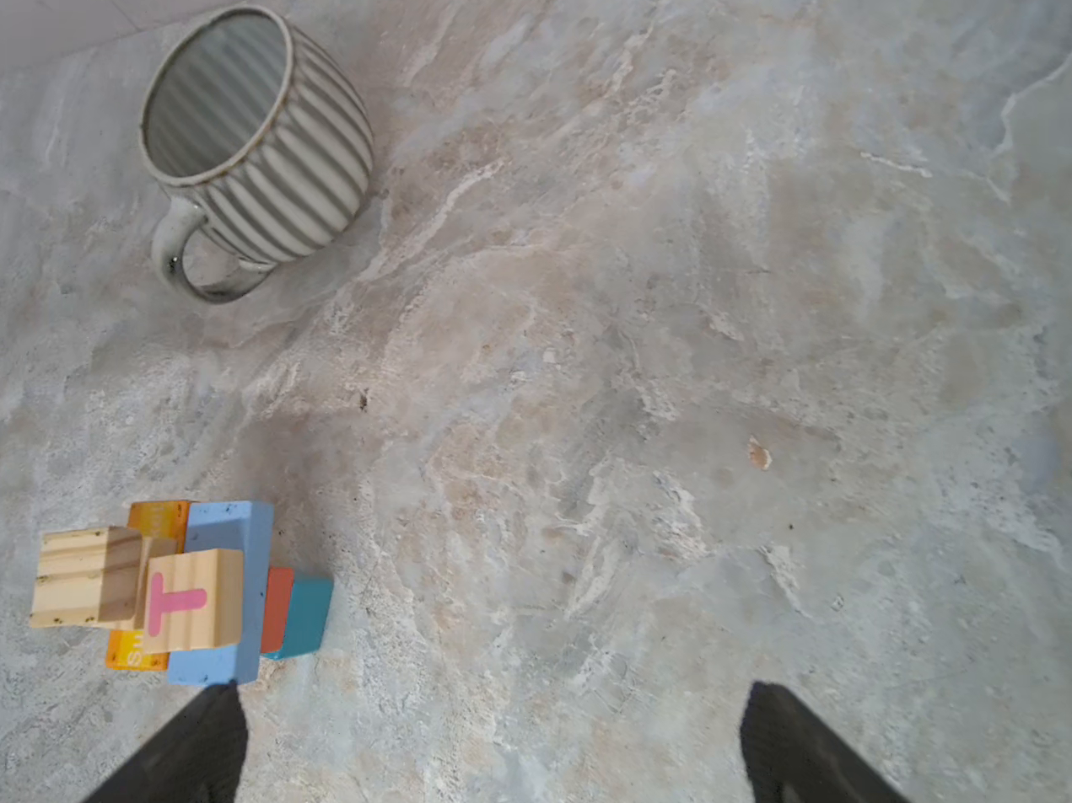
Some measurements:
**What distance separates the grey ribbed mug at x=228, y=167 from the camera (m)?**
0.236 m from the camera.

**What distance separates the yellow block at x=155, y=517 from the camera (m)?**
0.224 m from the camera.

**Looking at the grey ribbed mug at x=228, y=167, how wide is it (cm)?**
About 9.4 cm, judging by the image.

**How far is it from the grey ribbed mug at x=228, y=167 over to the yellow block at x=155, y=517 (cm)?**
Close to 13.6 cm.

